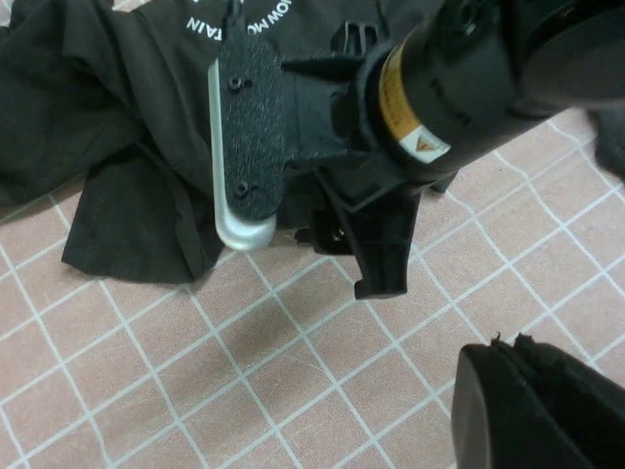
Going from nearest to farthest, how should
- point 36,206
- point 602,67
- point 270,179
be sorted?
point 602,67, point 270,179, point 36,206

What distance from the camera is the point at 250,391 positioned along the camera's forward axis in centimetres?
38.3

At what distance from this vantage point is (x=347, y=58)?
0.802 feet

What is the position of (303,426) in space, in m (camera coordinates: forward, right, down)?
(0.376, -0.006, 0.123)

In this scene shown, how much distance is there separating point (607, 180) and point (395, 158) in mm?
264

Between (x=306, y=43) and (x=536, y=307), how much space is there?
0.260 meters

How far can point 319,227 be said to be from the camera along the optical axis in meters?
0.295

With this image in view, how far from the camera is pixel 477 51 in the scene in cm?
17.7

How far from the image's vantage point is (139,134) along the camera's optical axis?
0.425 metres

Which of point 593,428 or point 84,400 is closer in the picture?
point 593,428

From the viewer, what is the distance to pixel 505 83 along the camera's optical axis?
0.576 ft

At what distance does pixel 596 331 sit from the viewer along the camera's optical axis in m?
0.393

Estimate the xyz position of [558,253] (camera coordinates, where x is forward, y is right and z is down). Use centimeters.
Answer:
(41.1, 16.7, 1.3)

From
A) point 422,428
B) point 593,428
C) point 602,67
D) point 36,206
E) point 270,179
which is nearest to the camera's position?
point 593,428

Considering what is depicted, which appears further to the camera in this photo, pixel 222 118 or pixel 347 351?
pixel 347 351

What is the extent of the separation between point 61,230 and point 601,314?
0.377 m

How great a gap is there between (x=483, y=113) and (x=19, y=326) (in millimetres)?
346

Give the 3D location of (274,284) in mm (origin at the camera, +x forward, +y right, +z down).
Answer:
(407, -26, 35)

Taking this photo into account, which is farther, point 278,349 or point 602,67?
point 278,349

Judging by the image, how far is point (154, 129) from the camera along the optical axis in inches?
15.84

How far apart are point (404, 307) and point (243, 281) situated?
0.112 m

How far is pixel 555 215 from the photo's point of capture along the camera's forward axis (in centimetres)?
42.0

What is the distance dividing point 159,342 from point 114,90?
17.7cm
